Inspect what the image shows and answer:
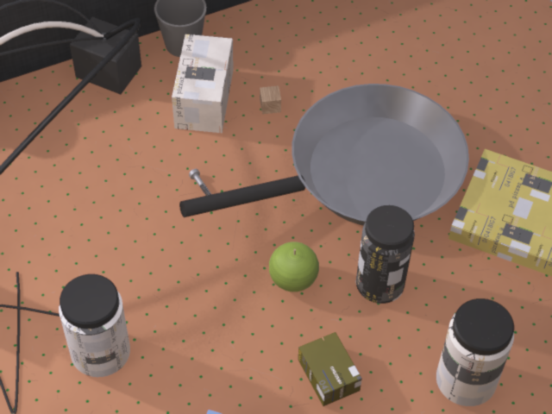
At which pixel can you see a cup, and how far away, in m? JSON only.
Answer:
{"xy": [178, 16], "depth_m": 1.752}

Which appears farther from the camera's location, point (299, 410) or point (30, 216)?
point (30, 216)

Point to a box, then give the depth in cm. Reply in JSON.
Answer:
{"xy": [203, 84], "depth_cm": 162.6}

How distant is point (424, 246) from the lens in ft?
5.115

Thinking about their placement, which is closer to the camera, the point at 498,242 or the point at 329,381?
the point at 329,381

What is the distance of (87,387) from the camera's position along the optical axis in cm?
143.2

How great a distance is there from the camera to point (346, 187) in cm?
160.8

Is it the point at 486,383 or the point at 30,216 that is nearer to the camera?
the point at 486,383

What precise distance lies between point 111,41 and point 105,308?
47.5cm

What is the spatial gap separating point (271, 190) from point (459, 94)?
0.351 m

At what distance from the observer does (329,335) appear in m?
1.439

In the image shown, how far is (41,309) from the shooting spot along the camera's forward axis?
1.494m

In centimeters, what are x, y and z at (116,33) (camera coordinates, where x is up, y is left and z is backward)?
(24.4, 22.3, -165.0)

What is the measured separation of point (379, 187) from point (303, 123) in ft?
0.449

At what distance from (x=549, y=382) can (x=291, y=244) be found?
362 millimetres

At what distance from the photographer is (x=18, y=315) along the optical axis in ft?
4.870

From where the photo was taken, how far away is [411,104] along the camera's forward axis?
5.453ft

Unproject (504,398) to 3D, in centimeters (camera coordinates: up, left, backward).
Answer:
(-23.2, -27.9, -143.2)

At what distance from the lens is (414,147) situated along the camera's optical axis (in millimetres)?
1651
